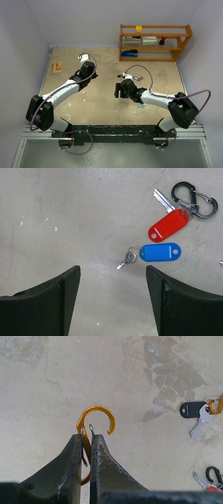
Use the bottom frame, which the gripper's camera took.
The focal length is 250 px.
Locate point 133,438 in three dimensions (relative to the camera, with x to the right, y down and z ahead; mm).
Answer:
(28, 22, 316)

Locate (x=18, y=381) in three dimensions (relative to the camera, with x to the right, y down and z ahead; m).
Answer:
(-0.104, -0.043, 0.268)

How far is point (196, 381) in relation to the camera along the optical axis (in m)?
0.354

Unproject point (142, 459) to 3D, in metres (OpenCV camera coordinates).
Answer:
(0.039, 0.050, 0.319)

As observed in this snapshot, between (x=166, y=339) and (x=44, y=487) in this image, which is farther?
(x=166, y=339)

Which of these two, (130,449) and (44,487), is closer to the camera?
(44,487)

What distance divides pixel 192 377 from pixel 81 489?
0.298 metres

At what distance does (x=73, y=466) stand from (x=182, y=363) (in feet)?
0.964

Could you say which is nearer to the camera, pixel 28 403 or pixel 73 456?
pixel 73 456

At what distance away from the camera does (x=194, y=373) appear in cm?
35.4

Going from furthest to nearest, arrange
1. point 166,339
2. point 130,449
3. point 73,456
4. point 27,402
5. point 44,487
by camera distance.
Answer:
point 166,339, point 130,449, point 27,402, point 73,456, point 44,487

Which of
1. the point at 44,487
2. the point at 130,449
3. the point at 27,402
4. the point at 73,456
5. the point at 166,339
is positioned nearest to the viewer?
the point at 44,487

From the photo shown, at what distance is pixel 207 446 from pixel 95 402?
0.176 meters

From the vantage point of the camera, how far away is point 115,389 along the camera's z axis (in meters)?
0.309

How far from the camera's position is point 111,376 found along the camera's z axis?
1.009 feet

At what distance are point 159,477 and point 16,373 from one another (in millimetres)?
219

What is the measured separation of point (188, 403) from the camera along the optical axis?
0.344m

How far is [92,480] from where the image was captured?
0.084 metres

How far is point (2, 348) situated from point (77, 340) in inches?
3.44

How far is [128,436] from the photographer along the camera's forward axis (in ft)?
1.030

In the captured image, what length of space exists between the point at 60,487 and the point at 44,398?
219mm

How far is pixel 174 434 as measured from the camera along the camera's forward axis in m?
0.338

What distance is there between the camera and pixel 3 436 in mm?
261
